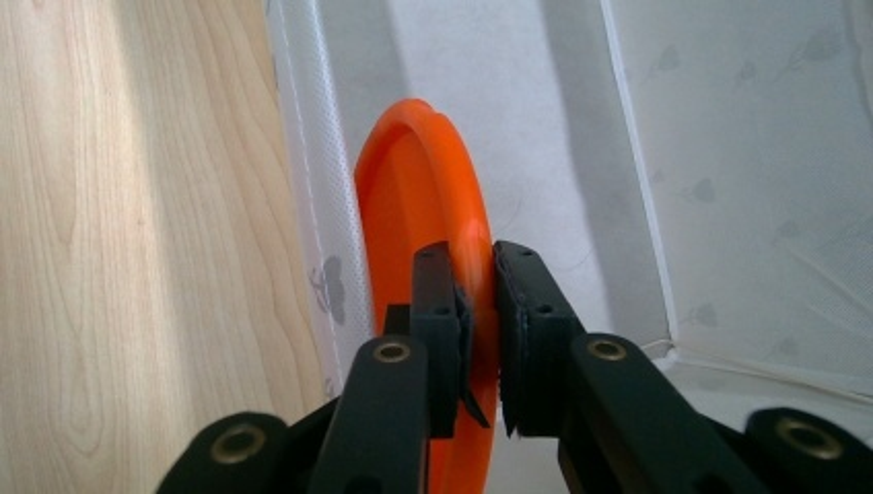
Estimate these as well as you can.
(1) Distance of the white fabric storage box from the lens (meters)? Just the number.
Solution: 0.327
